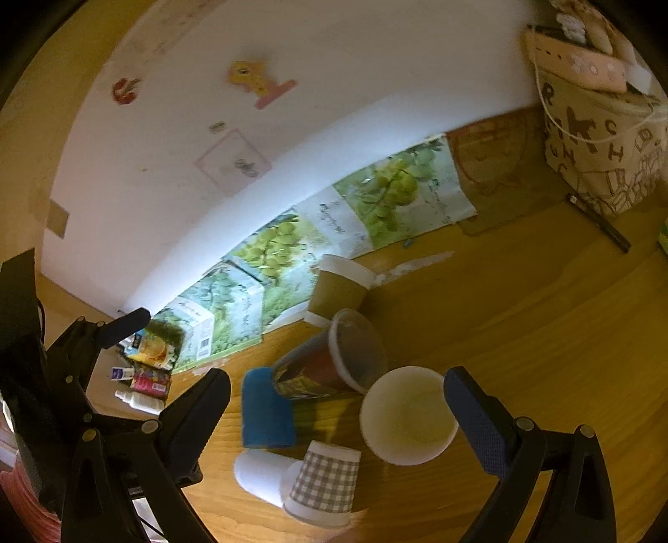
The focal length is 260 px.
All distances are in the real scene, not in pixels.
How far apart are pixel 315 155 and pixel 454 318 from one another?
0.780ft

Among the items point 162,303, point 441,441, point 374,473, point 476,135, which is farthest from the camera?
point 162,303

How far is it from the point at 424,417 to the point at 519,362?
107 millimetres

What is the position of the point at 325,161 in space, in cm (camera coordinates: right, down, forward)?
(-1.5, -15.6, 27.2)

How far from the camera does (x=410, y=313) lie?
0.935 ft

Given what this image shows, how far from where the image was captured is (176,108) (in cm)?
18.0

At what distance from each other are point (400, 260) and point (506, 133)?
0.236 meters

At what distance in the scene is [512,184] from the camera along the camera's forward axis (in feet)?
0.895

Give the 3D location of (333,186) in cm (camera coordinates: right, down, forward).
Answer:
(-0.6, -13.4, 30.0)

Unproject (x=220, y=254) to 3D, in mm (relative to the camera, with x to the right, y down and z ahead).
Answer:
(-185, -63, 373)

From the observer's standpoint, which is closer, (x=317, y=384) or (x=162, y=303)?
(x=317, y=384)

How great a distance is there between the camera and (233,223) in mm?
328

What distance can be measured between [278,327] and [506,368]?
312mm

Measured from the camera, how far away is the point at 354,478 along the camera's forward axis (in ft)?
0.666

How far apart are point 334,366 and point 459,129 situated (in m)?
0.301

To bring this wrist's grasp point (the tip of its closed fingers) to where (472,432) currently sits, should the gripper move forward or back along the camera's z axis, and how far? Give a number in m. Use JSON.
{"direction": "back", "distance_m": 0.050}

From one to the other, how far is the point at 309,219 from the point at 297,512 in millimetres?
348

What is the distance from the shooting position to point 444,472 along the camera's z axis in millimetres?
187

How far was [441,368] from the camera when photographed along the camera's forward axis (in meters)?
0.239

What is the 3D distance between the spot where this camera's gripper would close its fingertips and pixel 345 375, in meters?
0.090

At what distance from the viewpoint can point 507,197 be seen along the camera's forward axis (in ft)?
0.890

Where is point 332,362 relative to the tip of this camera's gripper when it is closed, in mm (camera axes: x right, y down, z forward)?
(-6, 22, 90)

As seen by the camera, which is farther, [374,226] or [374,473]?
[374,226]

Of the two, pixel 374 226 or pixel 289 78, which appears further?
pixel 374 226

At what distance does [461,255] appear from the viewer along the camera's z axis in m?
0.280

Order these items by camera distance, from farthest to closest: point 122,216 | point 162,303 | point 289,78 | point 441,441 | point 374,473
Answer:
1. point 162,303
2. point 122,216
3. point 374,473
4. point 289,78
5. point 441,441

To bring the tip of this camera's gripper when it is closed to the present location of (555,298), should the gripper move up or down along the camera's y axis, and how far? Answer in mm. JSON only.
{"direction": "up", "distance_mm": 32}
